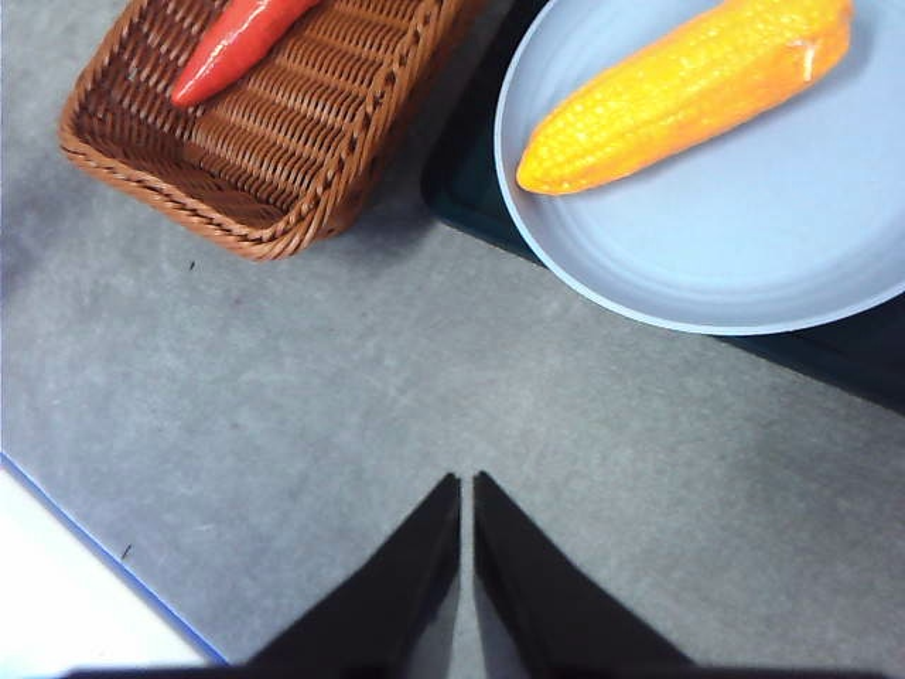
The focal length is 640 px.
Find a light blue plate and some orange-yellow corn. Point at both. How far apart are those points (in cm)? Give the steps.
Light blue plate: pixel (736, 241), depth ≈ 26.0 cm
Orange-yellow corn: pixel (689, 92), depth ≈ 24.2 cm
Offset in the image plane ≈ 5.9 cm
Depth offset = 26.0 − 24.2 = 1.8 cm
Straight-line distance = √(offset in the image plane² + depth offset²) = √(5.9² + 1.8²) = 6.2 cm
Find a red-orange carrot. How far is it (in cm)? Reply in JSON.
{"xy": [234, 43], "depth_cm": 34.7}
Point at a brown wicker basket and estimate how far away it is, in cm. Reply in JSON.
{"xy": [284, 142], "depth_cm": 34.6}
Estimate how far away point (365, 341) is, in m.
0.312
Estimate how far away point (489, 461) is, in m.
0.275
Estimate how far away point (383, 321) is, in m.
0.312
